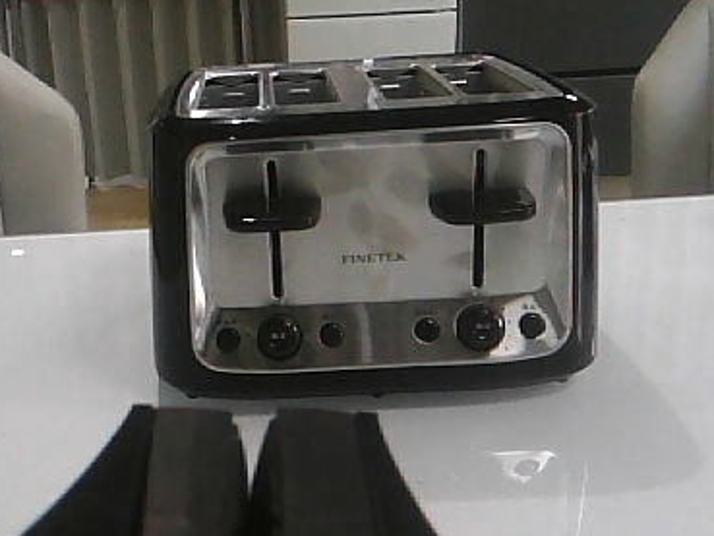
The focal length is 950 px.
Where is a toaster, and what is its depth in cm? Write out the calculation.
Pixel: (376, 221)
Opposite edges: (151, 236), (595, 216)
Size in the image = √((595 − 151)² + (236 − 216)²) = 444 px
True size ≈ 24.8 cm
Depth = focal length × true size / size in the image = 950 × 24.8 / 444 = 53.1 cm
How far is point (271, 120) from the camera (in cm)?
51.3
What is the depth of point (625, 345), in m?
0.620
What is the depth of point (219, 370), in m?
0.547
